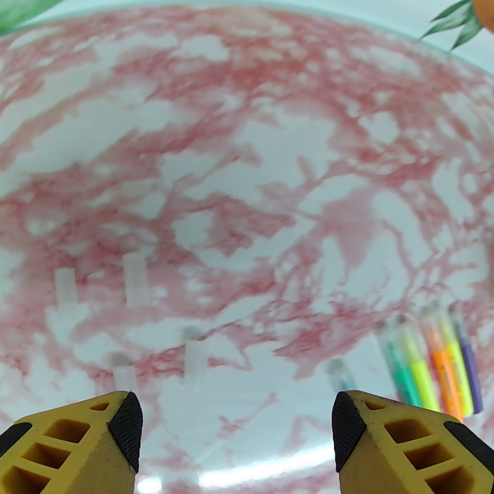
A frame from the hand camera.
Q1. On which side of the purple pen located at (457, 316) does the gripper appear in the picture, right or left?
A1. Left.

Q2. Which lateral direction should the yellow pen located at (405, 332) be displaced in so that it is horizontally centred in the frame, the camera remaining stationary?
A2. Left.

Q3. Would the fingertips end up beyond the purple pen located at (457, 316) if the gripper moved forward exactly 170 mm?
A3. Yes.

